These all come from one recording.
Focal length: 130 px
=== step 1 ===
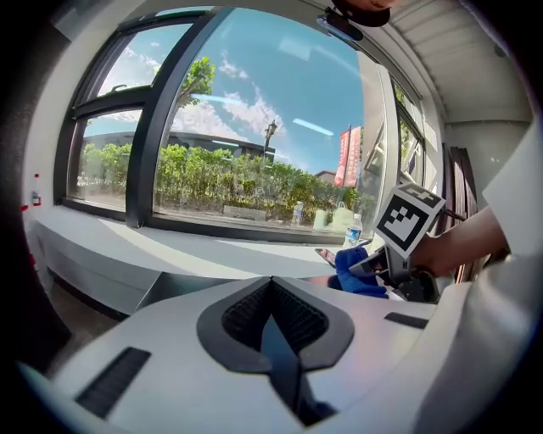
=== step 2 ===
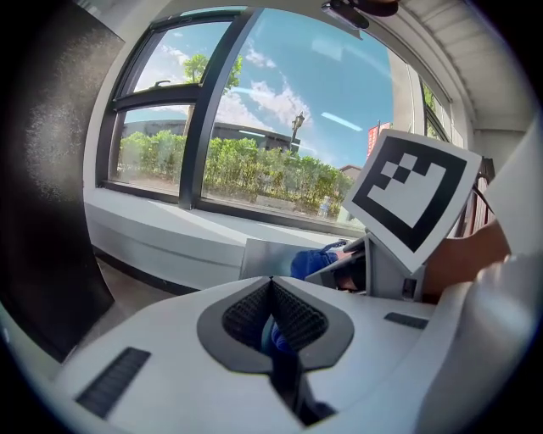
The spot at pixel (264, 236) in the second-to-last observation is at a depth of 63.6cm.
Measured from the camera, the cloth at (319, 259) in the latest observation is 15.6cm away.
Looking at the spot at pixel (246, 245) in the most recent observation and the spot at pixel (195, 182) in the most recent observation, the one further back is the spot at pixel (195, 182) in the most recent observation.
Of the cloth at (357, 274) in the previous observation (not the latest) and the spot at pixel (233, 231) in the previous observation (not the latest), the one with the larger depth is the spot at pixel (233, 231) in the previous observation (not the latest).
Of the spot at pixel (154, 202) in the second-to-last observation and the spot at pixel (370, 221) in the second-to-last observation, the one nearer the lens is the spot at pixel (154, 202) in the second-to-last observation.
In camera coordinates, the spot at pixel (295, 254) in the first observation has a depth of 55.6cm.
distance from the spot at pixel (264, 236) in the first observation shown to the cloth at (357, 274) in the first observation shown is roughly 47.6cm
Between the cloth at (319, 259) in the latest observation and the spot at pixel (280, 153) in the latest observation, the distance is 70.4cm.
